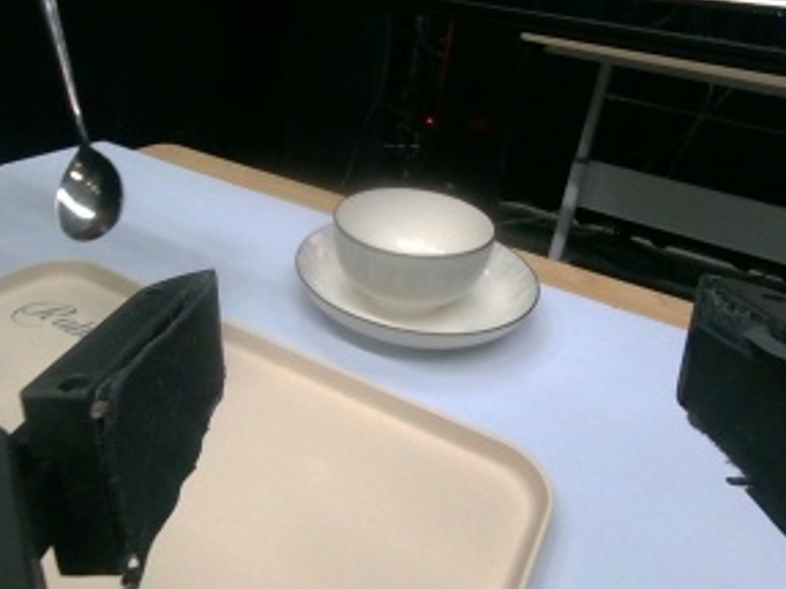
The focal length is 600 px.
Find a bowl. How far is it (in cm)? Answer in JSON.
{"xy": [410, 233], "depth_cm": 46.7}
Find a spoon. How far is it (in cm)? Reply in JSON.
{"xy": [88, 194], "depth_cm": 30.0}
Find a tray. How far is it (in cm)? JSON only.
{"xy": [358, 503], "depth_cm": 28.5}
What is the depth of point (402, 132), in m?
2.203
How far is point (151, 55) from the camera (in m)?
1.414
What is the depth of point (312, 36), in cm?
202.0
